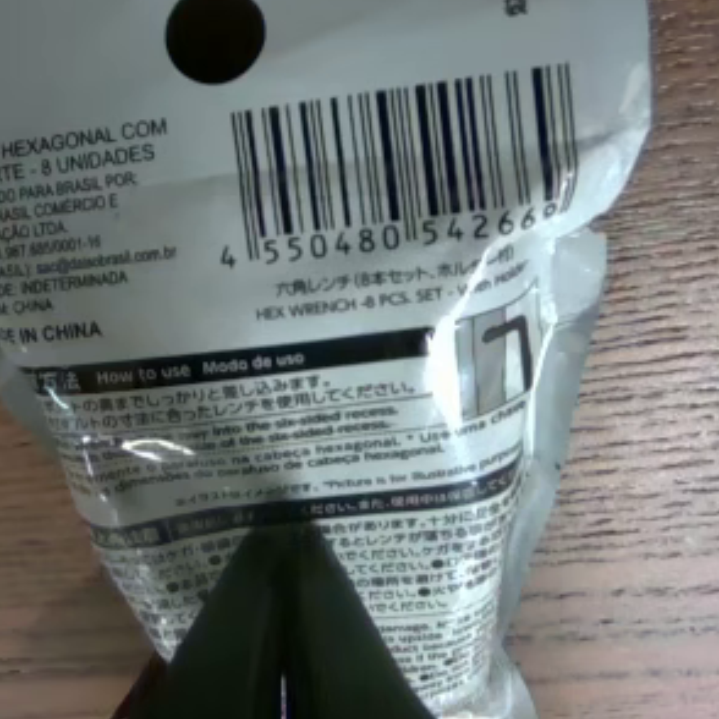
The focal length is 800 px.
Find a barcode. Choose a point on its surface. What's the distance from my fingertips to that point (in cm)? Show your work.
Where the fingertips would meet: at (277, 572), depth ≈ 9.5 cm
Barcode: at (402, 157), depth ≈ 7.8 cm
Forward = object depth - fingertip depth = 7.8 - 9.5 = -1.7 cm
Right of the fingertips ≈ 1.2 cm
Down from the fingertips ≈ -4.7 cm
Straight-line distance = √(forward² + right² + down²) = √((-1.7)² + 1.2² + (-4.7)²) = 5.1 cm
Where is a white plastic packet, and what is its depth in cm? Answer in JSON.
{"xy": [267, 99], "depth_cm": 7.8}
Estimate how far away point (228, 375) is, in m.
0.08
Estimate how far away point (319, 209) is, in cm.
7.9
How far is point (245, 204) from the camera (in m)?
0.08
